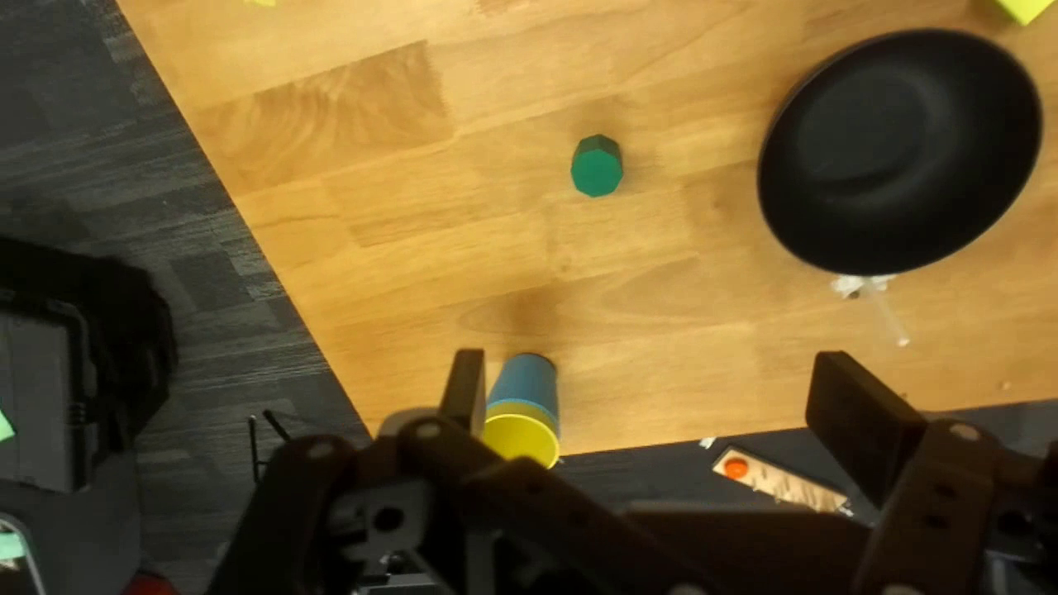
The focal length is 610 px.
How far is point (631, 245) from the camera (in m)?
0.537
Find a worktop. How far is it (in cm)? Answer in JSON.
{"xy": [462, 248], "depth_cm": 56.3}
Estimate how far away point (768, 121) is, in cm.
46.4
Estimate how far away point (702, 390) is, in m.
0.615
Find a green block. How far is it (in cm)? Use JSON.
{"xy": [595, 168], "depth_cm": 45.9}
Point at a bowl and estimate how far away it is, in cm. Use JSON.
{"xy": [902, 158], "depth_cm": 46.3}
